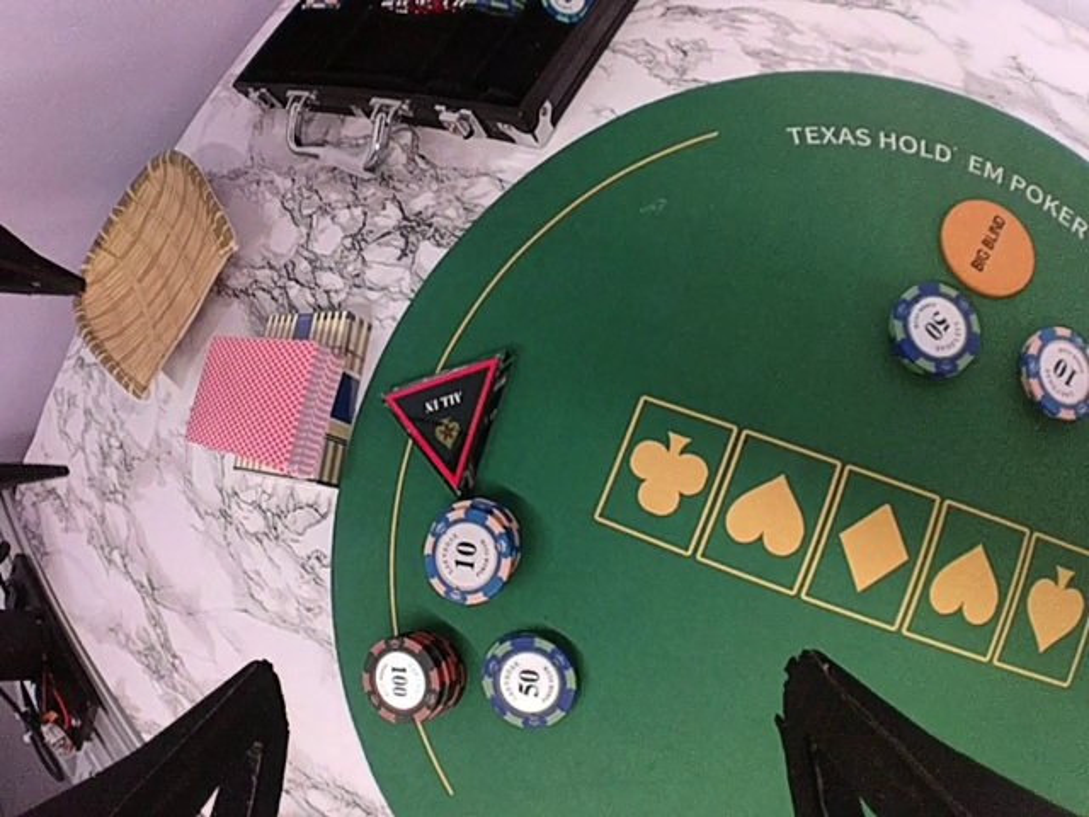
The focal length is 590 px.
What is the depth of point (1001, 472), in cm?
18.4
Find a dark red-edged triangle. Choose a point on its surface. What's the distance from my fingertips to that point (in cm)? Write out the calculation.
Where the fingertips would meet: pixel (537, 701), depth ≈ 9.4 cm
Dark red-edged triangle: pixel (448, 409), depth ≈ 26.4 cm
Forward = object depth - fingertip depth = 26.4 - 9.4 = 17.0 cm
Right of the fingertips ≈ -3.8 cm
Down from the fingertips ≈ -5.0 cm
Straight-line distance = √(forward² + right² + down²) = √(17.0² + (-3.8)² + (-5.0)²) = 18.1 cm
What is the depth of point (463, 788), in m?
0.23
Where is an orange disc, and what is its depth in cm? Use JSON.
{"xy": [989, 247], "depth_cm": 20.2}
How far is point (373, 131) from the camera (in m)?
0.32
